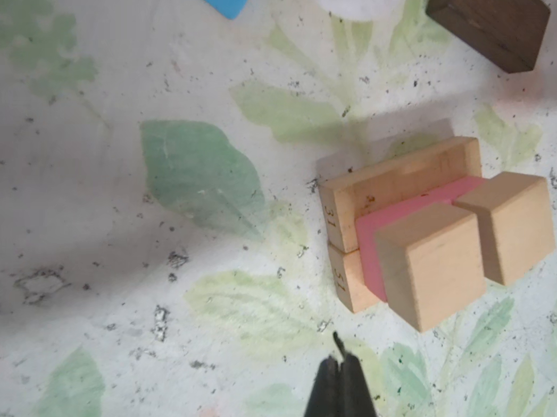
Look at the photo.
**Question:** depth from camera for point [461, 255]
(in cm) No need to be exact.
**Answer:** About 11 cm from the camera.

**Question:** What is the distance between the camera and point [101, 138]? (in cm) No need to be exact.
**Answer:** 12 cm from the camera.

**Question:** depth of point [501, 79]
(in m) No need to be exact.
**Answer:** 0.16 m from the camera.

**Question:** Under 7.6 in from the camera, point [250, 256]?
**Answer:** Yep.

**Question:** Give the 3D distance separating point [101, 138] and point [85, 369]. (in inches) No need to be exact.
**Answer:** ~3 in

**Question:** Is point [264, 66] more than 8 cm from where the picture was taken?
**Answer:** Yep.

